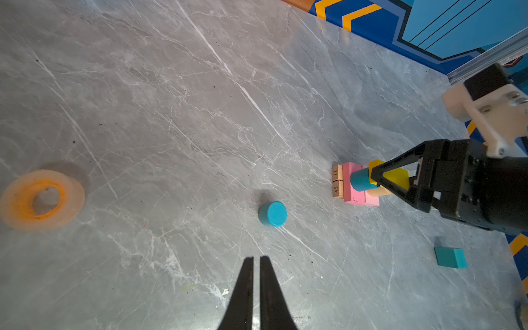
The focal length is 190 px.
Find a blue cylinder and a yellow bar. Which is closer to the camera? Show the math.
Blue cylinder: pixel (272, 211), depth ≈ 23.1 cm
Yellow bar: pixel (354, 15), depth ≈ 47.0 cm
Depths: 23.1 < 47.0
Closer: blue cylinder
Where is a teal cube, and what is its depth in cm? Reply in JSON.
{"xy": [450, 257], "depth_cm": 33.5}
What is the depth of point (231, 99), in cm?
28.9
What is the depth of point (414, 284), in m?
0.316
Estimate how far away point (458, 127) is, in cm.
53.3
